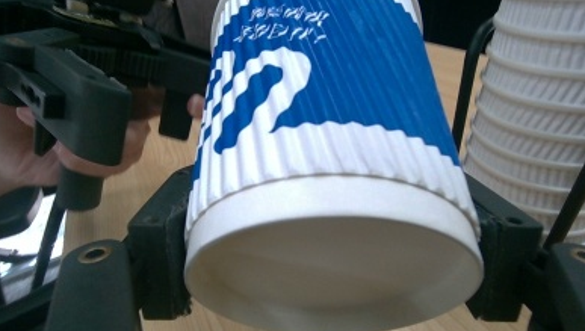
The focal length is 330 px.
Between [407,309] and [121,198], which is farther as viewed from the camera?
[121,198]

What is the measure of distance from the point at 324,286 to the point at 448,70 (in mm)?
491

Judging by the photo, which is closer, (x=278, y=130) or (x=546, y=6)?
(x=278, y=130)

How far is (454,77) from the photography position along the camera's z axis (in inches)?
17.84

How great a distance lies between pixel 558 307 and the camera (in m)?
0.059

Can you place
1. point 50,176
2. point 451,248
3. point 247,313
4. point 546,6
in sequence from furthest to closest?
point 50,176 > point 546,6 > point 247,313 > point 451,248

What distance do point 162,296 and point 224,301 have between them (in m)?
0.014

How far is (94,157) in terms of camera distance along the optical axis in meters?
0.086

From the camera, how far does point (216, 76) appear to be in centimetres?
7.8

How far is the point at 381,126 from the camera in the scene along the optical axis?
61 millimetres

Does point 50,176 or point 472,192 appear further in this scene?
point 50,176

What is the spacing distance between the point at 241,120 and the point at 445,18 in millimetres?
1508

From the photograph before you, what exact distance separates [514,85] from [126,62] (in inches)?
7.41

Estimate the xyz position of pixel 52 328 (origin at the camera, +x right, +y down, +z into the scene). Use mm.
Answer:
(-36, 24, 48)

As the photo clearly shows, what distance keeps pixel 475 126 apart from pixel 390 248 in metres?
0.159

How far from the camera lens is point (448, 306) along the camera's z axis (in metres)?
0.075

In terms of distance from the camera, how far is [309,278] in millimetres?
73

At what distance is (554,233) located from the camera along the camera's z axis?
0.167 meters

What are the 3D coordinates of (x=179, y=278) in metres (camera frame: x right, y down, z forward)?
(-0.025, 0.025, 0.072)

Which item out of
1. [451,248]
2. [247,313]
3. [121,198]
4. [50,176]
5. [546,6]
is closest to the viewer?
[451,248]

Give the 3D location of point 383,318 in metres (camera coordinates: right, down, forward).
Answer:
(0.023, 0.039, 0.083)

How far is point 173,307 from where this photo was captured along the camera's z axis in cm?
7.2
